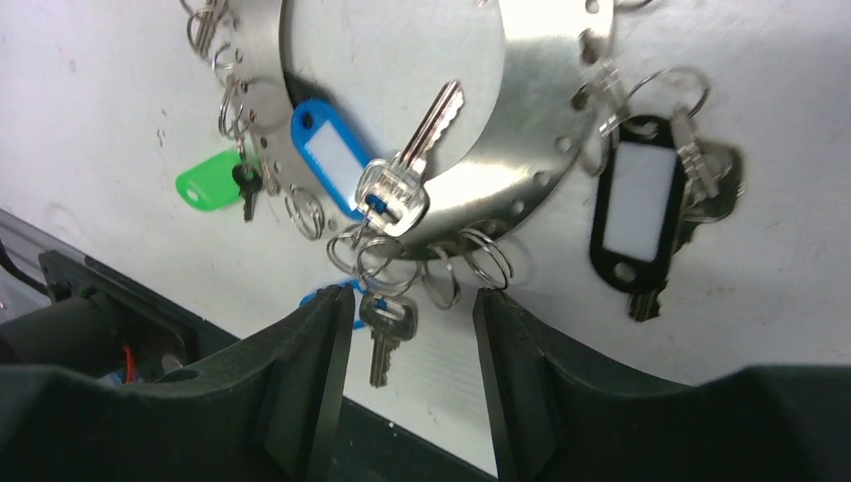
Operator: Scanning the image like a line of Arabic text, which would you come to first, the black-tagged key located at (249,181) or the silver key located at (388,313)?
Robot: the silver key
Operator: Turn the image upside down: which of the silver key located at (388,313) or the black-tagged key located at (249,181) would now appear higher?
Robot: the silver key
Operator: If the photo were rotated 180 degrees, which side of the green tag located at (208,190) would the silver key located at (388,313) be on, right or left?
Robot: left
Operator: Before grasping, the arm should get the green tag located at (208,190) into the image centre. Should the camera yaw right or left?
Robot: left
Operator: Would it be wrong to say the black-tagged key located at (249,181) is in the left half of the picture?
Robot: no
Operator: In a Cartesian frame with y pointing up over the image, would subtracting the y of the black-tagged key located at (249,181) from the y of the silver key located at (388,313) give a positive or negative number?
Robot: negative
